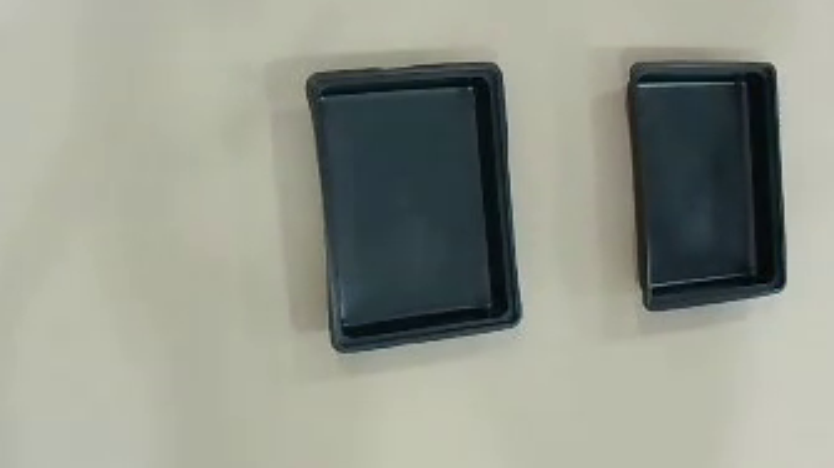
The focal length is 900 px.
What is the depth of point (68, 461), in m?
0.60
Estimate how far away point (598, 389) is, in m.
0.70
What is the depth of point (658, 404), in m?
0.72
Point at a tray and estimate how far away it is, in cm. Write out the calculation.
Pixel: (414, 177)
Edge pixels: (403, 67), (428, 340)
Size in pixels = √((428 − 403)² + (340 − 67)²) = 274 px
True size ≈ 19.1 cm
Distance = focal length × true size ÷ size in pixels = 900 × 19.1 ÷ 274 = 62.7 cm
